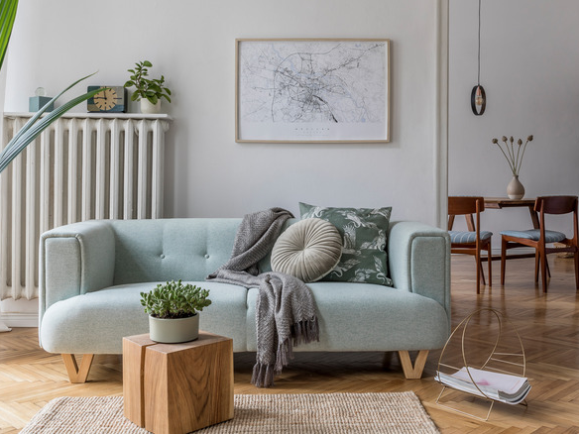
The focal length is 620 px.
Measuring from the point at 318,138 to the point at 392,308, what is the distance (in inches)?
58.0

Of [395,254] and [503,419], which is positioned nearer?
[503,419]

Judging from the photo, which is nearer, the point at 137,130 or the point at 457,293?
the point at 137,130

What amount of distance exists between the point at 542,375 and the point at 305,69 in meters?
2.21

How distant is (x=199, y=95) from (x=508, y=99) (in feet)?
16.9

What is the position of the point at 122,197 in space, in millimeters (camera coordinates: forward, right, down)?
(3897, -1043, -121)

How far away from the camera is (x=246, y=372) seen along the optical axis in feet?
9.82

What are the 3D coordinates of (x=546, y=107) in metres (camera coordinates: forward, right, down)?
(7.86, 3.29, -1.40)

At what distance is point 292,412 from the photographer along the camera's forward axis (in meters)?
2.38

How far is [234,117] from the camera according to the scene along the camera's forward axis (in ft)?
12.8

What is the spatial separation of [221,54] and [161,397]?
2420mm

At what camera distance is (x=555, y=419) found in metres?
2.29

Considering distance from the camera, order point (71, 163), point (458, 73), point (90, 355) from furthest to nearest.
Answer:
1. point (458, 73)
2. point (71, 163)
3. point (90, 355)

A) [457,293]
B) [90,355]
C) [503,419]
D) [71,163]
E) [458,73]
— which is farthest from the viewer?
[458,73]

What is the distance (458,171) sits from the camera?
25.5ft

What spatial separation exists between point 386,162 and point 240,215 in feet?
3.22

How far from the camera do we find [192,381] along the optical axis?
2.18m

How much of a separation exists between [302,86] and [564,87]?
17.6 ft

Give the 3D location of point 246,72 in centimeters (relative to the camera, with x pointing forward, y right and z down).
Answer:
(388, -27, -90)

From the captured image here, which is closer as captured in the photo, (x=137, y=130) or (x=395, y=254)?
(x=395, y=254)

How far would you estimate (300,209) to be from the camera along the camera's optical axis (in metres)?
3.51

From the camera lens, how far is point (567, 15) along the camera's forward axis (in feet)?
25.8

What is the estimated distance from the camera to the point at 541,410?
7.84 feet
